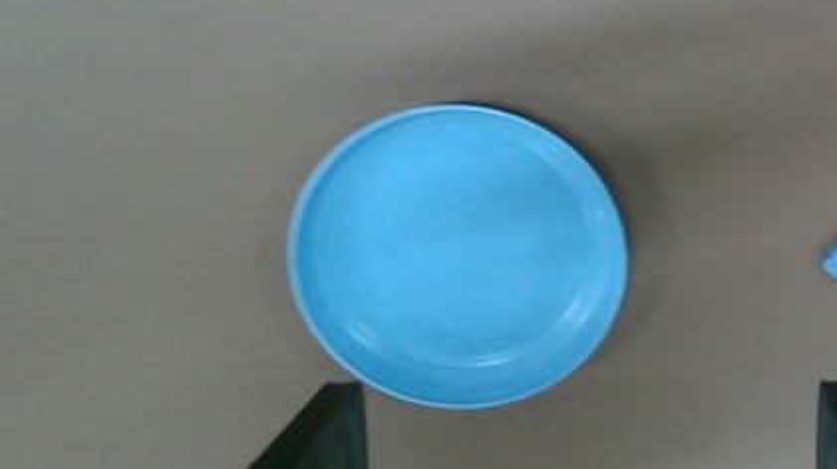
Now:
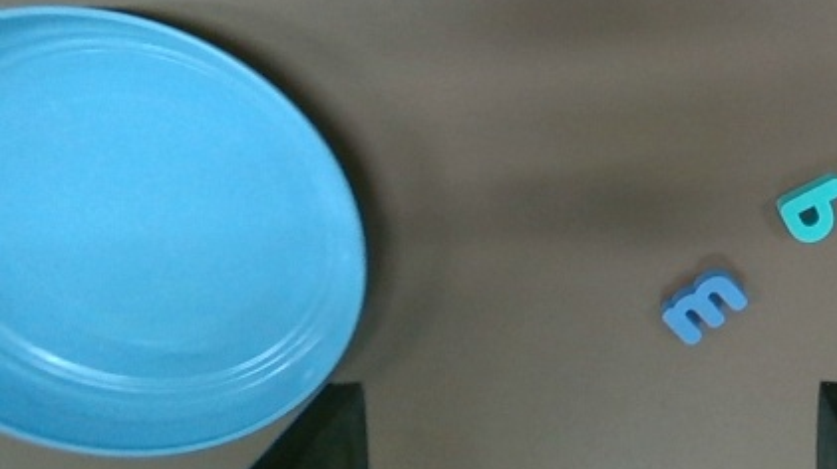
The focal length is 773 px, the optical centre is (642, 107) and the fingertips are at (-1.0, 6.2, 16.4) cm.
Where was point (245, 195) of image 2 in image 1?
[533, 216]
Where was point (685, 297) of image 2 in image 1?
out of view
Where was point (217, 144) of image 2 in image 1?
[514, 183]
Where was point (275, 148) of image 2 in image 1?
[551, 179]
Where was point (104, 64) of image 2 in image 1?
[441, 141]
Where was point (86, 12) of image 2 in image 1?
[431, 109]
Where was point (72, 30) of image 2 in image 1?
[423, 122]
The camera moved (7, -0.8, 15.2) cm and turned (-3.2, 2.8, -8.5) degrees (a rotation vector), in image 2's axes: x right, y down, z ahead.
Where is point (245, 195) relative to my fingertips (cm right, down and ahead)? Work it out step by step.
Same point in image 1: (533, 216)
Lens distortion: small
With the camera's turn undone = (533, 216) rotated by (3.2, -2.8, 8.5) degrees = (483, 153)
Shift in x = 483 − 245 = 238 px
Pixels from centre = 483 − 642 = -159 px
Depth = (focal length × move right − pixels from centre × move ahead) ÷ shift = (773 × 7 − (-159) × 15.2) ÷ 238 = (5411 − (-2416.8)) ÷ 238 = 7827.8 ÷ 238 = 32.9 cm
Right of the camera = (x − centre x) × depth ÷ focal length = (245 − 642) × 32.9 ÷ 773 = -16.9 cm
Down from the camera = (y − centre y) × depth ÷ focal length = (195 − 107) × 32.9 ÷ 773 = 3.7 cm
Offset = (right, down, depth) − fingertips = (-16.9, 3.7, 32.9) − (-1.0, 6.2, 16.4) = (-15.9, -2.5, 16.5) cm
Would the fingertips close on that exact spot? no
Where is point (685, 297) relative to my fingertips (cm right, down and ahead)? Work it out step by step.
Same point in image 1: out of view, so can't triangulate
Depth ≈ 35.7 cm
Right of the camera = (x − centre x) × depth ÷ focal length = (685 − 642) × 35.7 ÷ 773 = 2.0 cm
Down from the camera = (y − centre y) × depth ÷ focal length = (297 − 107) × 35.7 ÷ 773 = 8.8 cm
Offset = (right, down, depth) − fingertips = (2.0, 8.8, 35.7) − (-1.0, 6.2, 16.4) = (3.0, 2.6, 19.3) cm
Would the fingertips close on that exact spot? no
